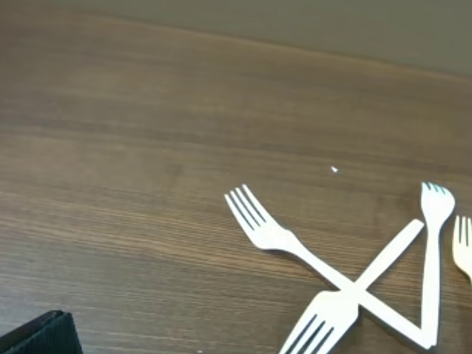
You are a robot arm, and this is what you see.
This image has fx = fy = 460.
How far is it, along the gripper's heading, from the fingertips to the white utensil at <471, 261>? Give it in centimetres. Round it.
20 centimetres or so.
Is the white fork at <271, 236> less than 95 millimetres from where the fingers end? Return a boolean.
False
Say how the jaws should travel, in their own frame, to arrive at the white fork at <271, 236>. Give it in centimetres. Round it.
The fingertips will meet the white fork at <271, 236> after a gripper-frame move of 2 centimetres to the left, 11 centimetres down and 20 centimetres forward.
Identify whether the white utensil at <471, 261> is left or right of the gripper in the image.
My answer: right.
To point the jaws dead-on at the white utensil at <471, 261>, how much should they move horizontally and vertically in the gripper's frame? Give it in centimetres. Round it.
Move the gripper 13 centimetres to the right and 14 centimetres down.
